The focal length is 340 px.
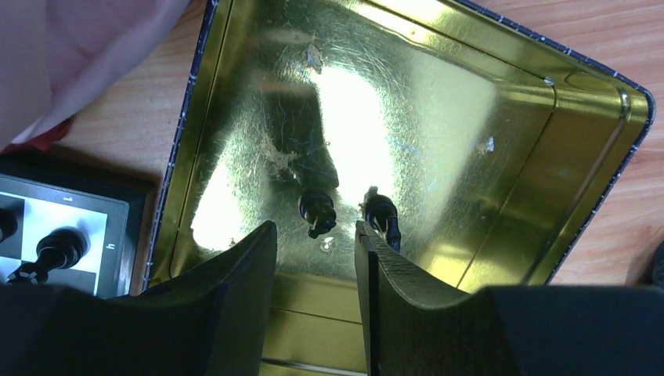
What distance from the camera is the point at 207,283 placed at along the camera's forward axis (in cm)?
8.0

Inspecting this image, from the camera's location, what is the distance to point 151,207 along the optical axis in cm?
16.6

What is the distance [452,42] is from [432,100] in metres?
0.028

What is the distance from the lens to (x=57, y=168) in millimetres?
151

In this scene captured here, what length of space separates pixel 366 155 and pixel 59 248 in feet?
0.482

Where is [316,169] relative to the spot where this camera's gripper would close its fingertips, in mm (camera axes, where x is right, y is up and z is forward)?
(0, 28, 23)

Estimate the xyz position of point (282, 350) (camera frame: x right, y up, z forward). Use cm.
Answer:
(-3.0, -10.4, 21.3)

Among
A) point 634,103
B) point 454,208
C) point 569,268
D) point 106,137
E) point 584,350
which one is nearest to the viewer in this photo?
point 584,350

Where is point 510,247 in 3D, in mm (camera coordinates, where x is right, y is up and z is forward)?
(98, -33, 181)

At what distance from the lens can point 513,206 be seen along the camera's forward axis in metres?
0.188

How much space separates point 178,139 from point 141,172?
0.070 metres

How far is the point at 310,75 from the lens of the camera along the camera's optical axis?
0.155 meters

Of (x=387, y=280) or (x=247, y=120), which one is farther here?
(x=247, y=120)

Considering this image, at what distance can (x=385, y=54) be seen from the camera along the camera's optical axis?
15.7cm

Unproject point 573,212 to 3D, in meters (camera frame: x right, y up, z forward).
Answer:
(0.110, -0.012, 0.150)

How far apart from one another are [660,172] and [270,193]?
0.238 meters

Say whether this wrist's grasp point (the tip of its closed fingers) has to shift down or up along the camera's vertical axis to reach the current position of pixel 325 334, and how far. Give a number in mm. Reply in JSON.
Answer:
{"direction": "down", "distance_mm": 75}

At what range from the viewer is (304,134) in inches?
6.49

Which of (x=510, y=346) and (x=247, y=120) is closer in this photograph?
(x=510, y=346)

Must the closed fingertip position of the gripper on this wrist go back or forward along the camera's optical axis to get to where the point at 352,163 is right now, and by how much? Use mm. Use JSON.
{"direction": "forward", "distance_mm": 24}

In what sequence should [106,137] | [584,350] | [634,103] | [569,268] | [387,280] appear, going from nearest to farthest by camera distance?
[584,350] < [387,280] < [634,103] < [106,137] < [569,268]

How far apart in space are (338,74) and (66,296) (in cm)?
14.2

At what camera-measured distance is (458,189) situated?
0.187 meters

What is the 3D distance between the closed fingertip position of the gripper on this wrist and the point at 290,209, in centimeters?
3.4

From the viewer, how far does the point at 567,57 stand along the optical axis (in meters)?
0.122

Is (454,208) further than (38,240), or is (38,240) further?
(454,208)
